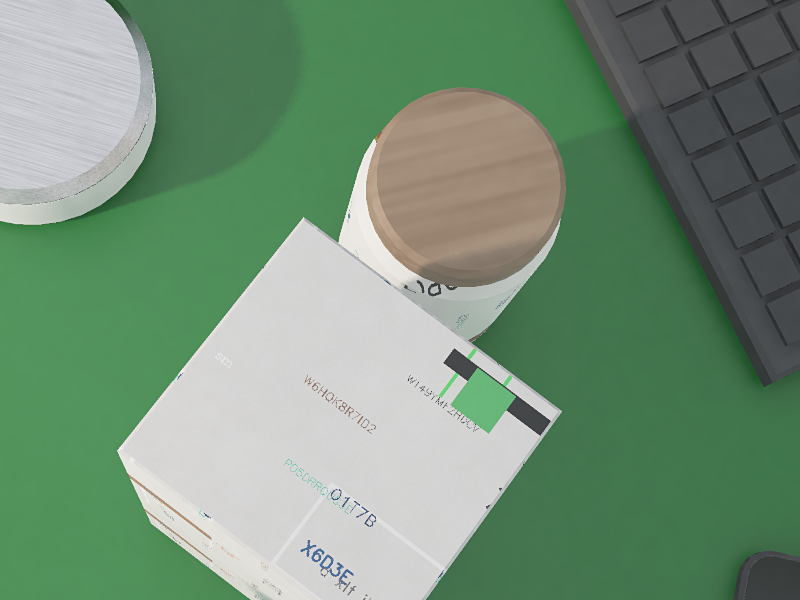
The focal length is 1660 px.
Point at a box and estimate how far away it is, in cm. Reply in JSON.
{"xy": [331, 436], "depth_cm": 37.2}
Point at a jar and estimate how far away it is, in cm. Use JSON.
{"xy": [458, 204], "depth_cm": 47.4}
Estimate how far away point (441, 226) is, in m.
0.472
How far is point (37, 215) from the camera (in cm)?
56.2
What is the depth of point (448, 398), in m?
0.377
